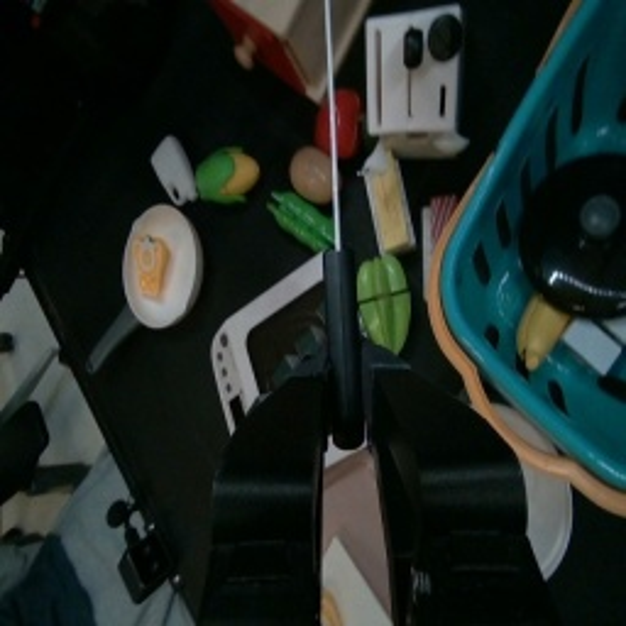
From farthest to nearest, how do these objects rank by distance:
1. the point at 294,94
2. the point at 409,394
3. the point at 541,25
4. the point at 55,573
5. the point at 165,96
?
the point at 55,573, the point at 165,96, the point at 294,94, the point at 541,25, the point at 409,394

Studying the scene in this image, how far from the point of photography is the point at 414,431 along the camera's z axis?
0.08m

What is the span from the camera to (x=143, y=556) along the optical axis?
437mm

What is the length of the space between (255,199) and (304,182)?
82mm

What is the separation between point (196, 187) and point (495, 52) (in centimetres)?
33.9

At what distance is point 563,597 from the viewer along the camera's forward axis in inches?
12.95

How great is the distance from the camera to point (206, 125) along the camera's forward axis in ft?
1.63

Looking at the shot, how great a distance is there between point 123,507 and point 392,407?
479 millimetres

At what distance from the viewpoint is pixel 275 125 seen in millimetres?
461

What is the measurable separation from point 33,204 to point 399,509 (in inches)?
26.84

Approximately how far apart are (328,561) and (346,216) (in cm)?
26.9

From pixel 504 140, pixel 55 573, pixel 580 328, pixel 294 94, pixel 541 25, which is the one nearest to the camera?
pixel 504 140

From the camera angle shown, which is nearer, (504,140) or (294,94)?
(504,140)

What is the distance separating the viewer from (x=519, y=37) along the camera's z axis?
1.235 ft

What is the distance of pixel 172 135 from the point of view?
51.5 cm

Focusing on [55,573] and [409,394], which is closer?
[409,394]

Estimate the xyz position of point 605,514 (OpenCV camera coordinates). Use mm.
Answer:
(247, 130, 324)

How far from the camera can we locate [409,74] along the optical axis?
11.55 inches

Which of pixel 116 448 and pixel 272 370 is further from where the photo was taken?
pixel 116 448

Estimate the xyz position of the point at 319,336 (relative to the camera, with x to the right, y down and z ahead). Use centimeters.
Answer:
(0.4, 1.8, 35.4)

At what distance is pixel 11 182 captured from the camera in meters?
0.56

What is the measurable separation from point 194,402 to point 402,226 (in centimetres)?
29.1

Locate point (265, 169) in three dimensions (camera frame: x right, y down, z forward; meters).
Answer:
(-0.060, -0.127, 0.461)
